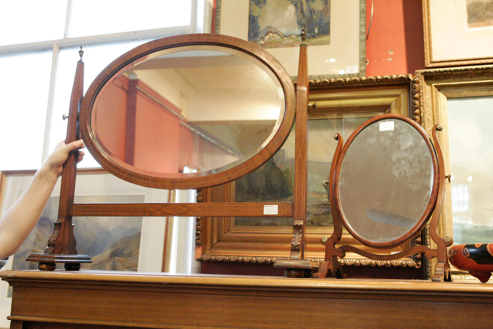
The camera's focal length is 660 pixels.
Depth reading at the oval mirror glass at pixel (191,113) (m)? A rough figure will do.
1.9 meters
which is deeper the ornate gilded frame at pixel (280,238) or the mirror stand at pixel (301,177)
the ornate gilded frame
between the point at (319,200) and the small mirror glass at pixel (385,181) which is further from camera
the point at (319,200)
